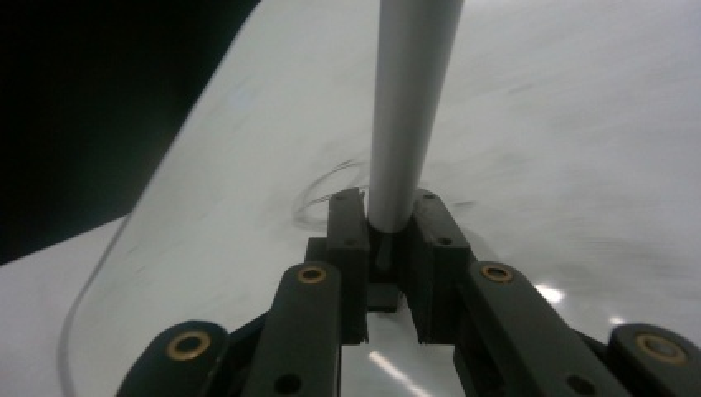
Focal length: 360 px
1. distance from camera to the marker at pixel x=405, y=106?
It's 6.1 centimeters away.
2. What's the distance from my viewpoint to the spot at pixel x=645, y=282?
Around 8.4 centimeters.
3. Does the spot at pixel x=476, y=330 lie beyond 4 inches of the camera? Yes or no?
no
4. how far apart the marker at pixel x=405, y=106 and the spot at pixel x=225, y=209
Close to 15.0 centimeters.
